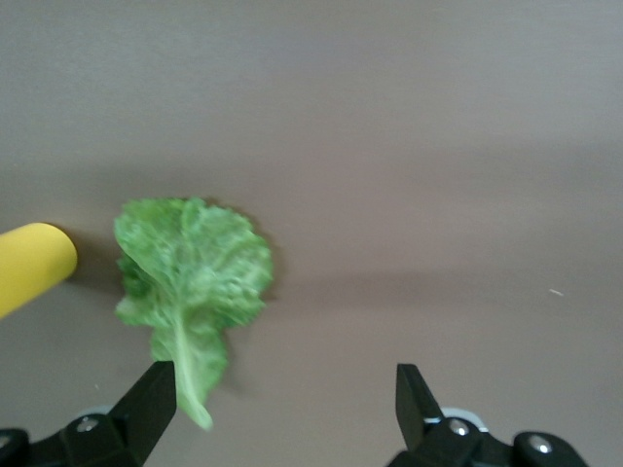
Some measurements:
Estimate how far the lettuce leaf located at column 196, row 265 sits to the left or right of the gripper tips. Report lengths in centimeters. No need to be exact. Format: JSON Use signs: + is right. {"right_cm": -7}
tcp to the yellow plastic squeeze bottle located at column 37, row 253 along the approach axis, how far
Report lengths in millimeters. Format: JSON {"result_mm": 96}
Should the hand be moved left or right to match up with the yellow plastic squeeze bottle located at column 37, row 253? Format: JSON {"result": "left"}
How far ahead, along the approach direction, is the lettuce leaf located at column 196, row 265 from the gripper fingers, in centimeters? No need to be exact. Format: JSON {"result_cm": 11}
